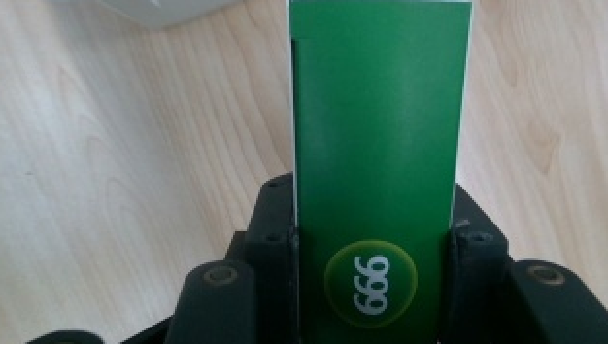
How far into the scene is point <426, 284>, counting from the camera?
8.1 cm
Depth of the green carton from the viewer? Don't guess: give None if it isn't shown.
7.5 cm
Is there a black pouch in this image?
no
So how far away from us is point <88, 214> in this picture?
29.1 cm
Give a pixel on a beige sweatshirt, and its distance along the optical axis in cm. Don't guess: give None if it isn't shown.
None
